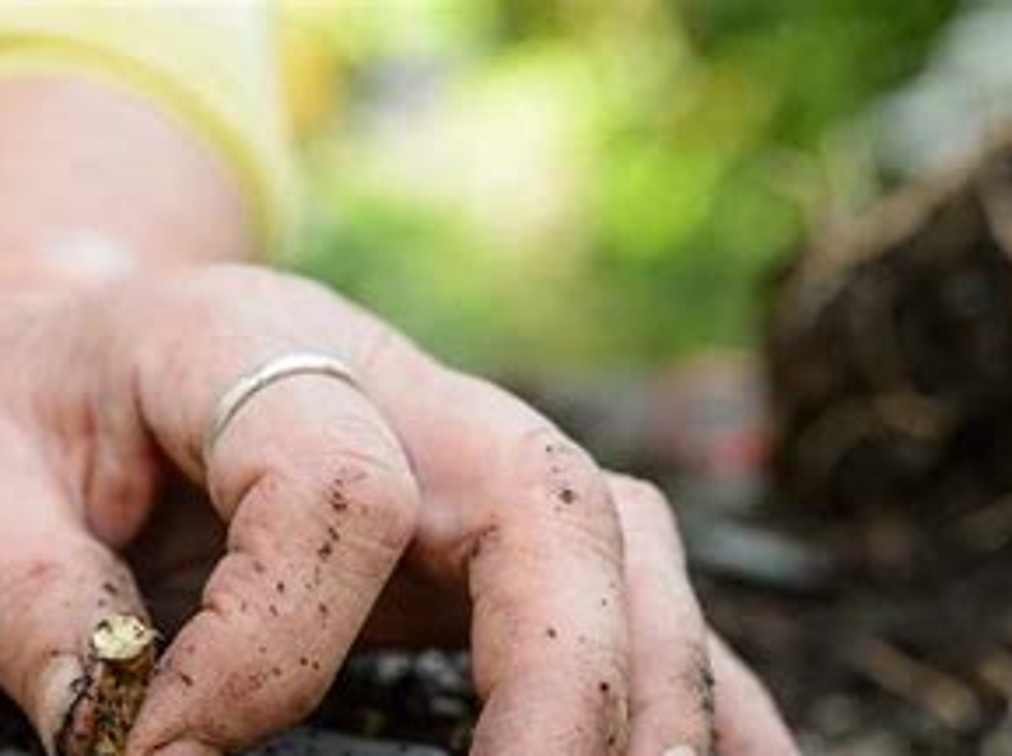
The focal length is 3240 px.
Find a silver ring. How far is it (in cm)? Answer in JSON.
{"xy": [267, 383], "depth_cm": 45.5}
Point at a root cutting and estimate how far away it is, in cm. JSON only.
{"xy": [113, 722], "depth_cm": 43.6}
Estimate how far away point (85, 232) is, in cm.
56.6
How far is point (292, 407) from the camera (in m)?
0.45
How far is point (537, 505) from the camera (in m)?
0.45
